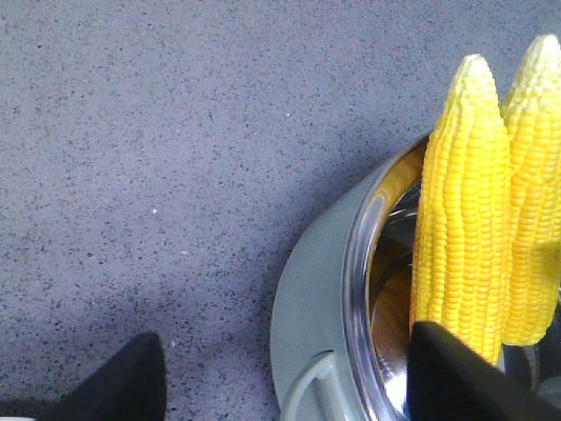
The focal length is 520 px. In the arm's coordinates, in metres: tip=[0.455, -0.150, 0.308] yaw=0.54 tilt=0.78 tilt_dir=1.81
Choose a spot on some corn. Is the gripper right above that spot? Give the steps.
Corn: pixel (460, 252)
Where the gripper would land: (166, 401)
Offset right in the picture ≈ 0.127 m
Offset up in the picture ≈ 0.070 m
Picture right, in the arm's axes = (cos(yaw), sin(yaw)) = (cos(0.54), sin(0.54)) = (0.858, 0.514)
Picture up, in the arm's axes = (-sin(yaw), cos(yaw)) = (-0.514, 0.858)
Move = offset right * picture right + offset up * picture up = 0.127 * (0.858, 0.514) + 0.070 * (-0.514, 0.858) = (0.073, 0.125) m
Goal = tip + move = (0.455, -0.150) + (0.073, 0.125) = (0.528, -0.025) m
Length of the move = sqrt(0.073^2 + 0.125^2) = 0.145 m
Lined up (within 0.02 m)? 0.145 >= 0.02, so no
